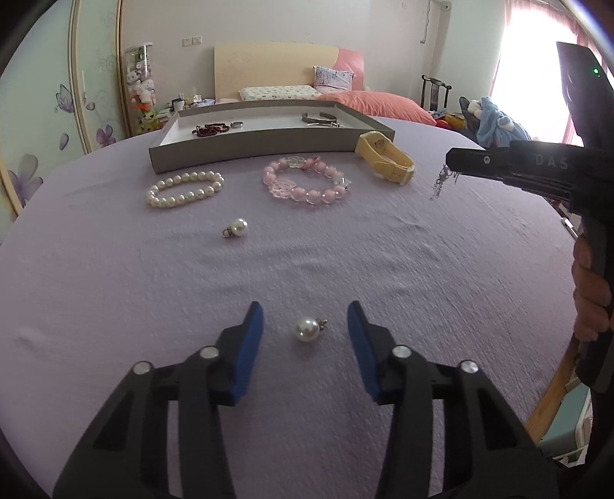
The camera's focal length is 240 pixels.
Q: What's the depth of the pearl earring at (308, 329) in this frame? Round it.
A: 0.12 metres.
